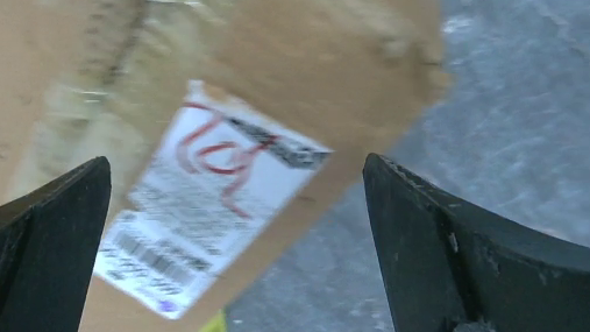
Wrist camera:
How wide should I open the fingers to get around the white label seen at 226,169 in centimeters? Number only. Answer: 5.3
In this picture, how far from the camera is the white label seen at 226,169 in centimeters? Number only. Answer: 17.2
